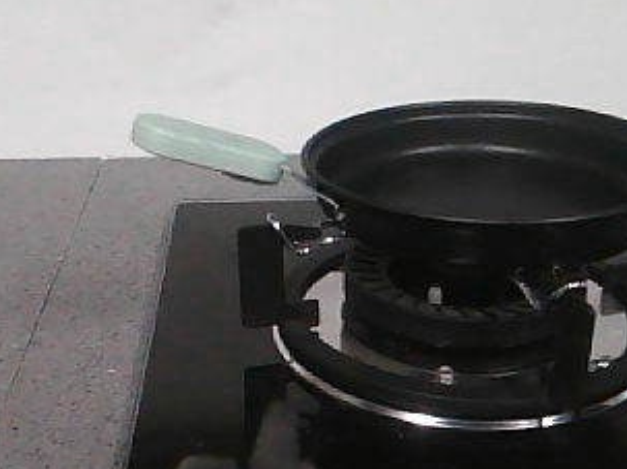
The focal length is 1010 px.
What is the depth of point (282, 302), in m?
0.459
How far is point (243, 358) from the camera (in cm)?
46.7
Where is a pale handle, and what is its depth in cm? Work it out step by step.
Position in the image: (207, 145)
Opposite edges: (131, 128), (283, 168)
Size in pixels = sqrt((283 - 131)^2 + (168 - 128)^2) = 157 px
Physical size ≈ 6.3 cm
Distance = focal length * physical size / size in pixels = 1010 * 6.3 / 157 = 40.5 cm
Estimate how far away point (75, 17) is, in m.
0.685
